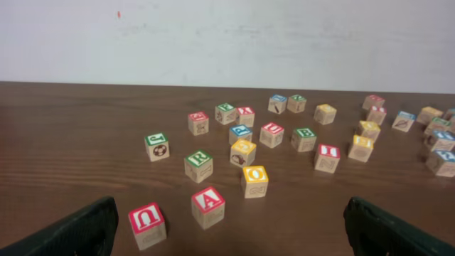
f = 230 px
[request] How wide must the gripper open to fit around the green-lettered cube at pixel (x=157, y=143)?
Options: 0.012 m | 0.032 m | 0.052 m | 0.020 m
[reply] 0.032 m
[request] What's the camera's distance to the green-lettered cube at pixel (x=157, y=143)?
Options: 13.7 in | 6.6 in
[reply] 13.7 in
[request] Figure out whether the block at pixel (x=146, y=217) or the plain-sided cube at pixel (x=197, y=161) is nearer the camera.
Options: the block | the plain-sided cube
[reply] the block
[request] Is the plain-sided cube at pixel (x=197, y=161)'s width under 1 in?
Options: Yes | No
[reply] No
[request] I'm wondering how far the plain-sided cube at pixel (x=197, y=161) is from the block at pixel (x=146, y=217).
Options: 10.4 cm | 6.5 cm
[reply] 10.4 cm
